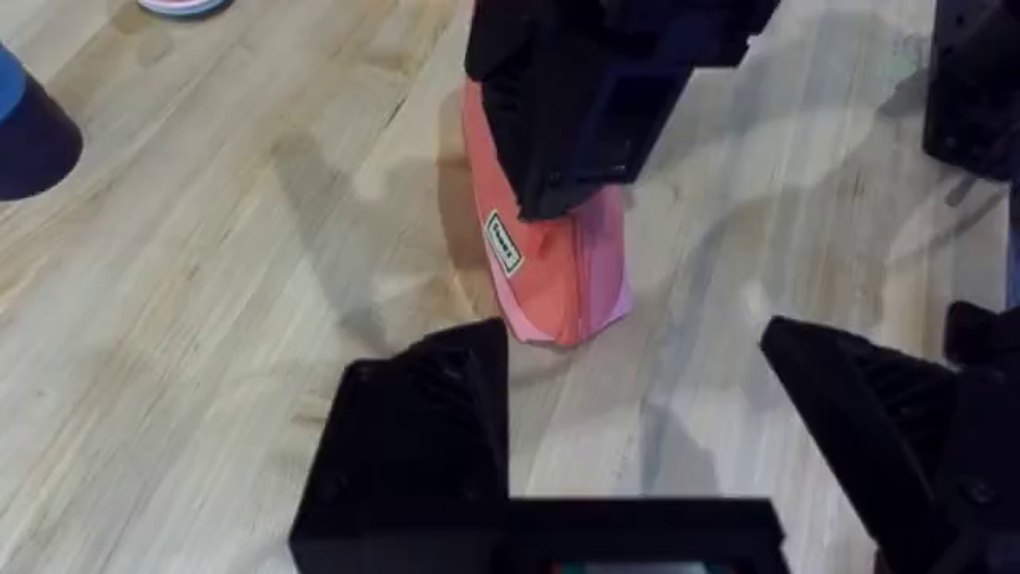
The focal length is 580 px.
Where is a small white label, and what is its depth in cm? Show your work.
Position in the image: (507, 254)
Opposite edges: (488, 219), (517, 271)
Span in the image = √((517 - 488)² + (271 - 219)²) = 60 px
Actual span ≈ 3.7 cm
Distance = focal length × actual span / span in the image = 580 × 3.7 / 60 = 35.8 cm
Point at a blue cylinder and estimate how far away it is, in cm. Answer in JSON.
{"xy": [40, 136], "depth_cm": 35.3}
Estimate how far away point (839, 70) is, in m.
0.480
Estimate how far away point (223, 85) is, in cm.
41.9
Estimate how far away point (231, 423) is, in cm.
32.4
